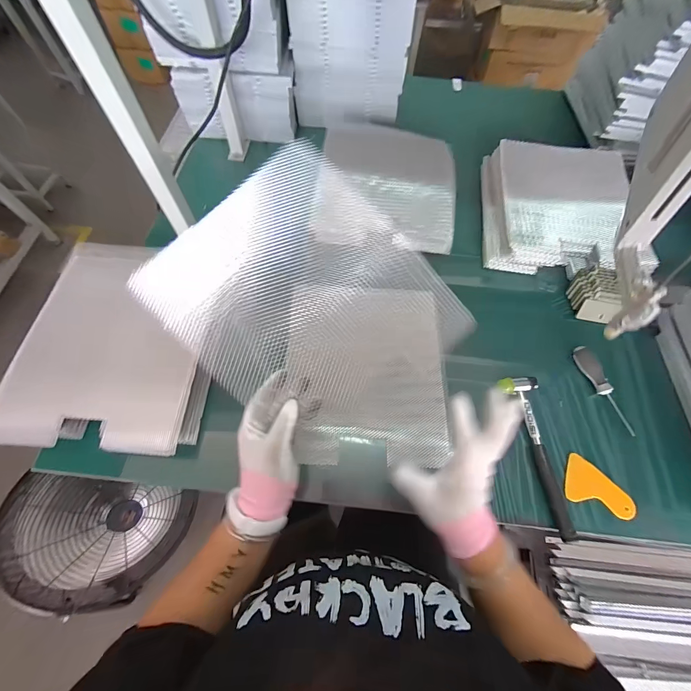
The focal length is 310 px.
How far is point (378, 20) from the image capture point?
62.1 centimetres

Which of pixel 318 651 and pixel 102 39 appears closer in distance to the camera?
pixel 318 651

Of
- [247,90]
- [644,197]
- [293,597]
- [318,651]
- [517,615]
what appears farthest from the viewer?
[247,90]

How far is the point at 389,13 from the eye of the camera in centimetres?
61.1

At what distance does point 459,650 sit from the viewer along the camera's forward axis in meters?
0.25

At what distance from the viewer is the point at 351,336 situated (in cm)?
37.2

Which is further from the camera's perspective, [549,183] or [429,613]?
[549,183]

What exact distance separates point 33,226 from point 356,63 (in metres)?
1.52

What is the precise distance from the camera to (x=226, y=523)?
0.35 meters

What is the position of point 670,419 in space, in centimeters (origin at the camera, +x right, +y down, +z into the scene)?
(56.1, 12.8, 53.3)

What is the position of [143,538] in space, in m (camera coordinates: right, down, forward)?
(-0.562, 0.537, 0.860)

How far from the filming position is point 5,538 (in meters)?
0.70

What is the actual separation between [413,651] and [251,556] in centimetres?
18.6

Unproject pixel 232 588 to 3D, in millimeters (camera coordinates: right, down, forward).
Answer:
(-122, 261, 333)

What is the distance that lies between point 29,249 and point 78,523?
1.22 metres

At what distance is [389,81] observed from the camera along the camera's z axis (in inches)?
28.06

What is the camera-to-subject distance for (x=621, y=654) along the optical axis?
0.55 m

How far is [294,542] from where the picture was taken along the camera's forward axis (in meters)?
0.64

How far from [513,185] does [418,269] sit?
1.808ft

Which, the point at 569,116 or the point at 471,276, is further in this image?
the point at 569,116

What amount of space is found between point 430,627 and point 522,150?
34.29 inches

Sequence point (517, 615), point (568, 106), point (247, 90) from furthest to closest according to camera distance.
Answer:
point (568, 106), point (247, 90), point (517, 615)

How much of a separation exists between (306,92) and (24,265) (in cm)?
140.7
